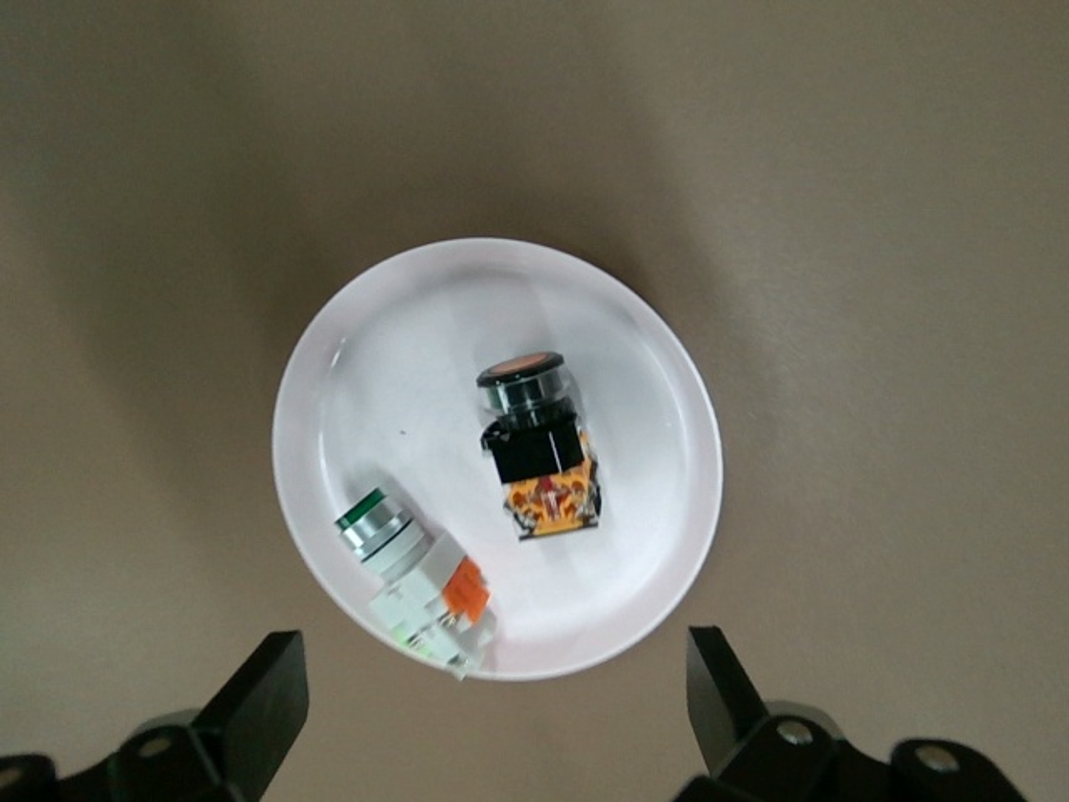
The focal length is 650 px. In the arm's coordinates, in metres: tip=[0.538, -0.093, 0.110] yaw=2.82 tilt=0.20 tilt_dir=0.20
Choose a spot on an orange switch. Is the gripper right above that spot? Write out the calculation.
Orange switch: at (538, 445)
Where the gripper would land: (547, 509)
Error right in the picture ≈ -0.003 m
Error up in the picture ≈ 0.027 m
Picture right, in the arm's axes = (cos(yaw), sin(yaw)) = (cos(2.82), sin(2.82)) = (-0.949, 0.316)
Picture up, in the arm's axes = (-sin(yaw), cos(yaw)) = (-0.316, -0.949)
Move = error right × picture right + error up × picture up = -0.003 × (-0.949, 0.316) + 0.027 × (-0.316, -0.949) = (-0.006, -0.027) m
Goal = tip + move = (0.538, -0.093) + (-0.006, -0.027) = (0.532, -0.120) m
Distance to move = √((-0.006)² + (-0.027)²) = 0.028 m
Lined up (within 0.02 m)? 0.028 ≥ 0.02, so no
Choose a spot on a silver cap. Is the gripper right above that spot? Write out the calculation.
Silver cap: at (415, 577)
Where the gripper would land: (547, 509)
Error right in the picture ≈ -0.053 m
Error up in the picture ≈ -0.029 m
Picture right, in the arm's axes = (cos(yaw), sin(yaw)) = (cos(2.82), sin(2.82)) = (-0.949, 0.316)
Picture up, in the arm's axes = (-sin(yaw), cos(yaw)) = (-0.316, -0.949)
Move = error right × picture right + error up × picture up = -0.053 × (-0.949, 0.316) + (-0.029) × (-0.316, -0.949) = (0.059, 0.011) m
Goal = tip + move = (0.538, -0.093) + (0.059, 0.011) = (0.597, -0.082) m
Distance to move = √(0.059² + 0.011²) = 0.060 m
Lined up (within 0.02 m)? 0.060 ≥ 0.02, so no
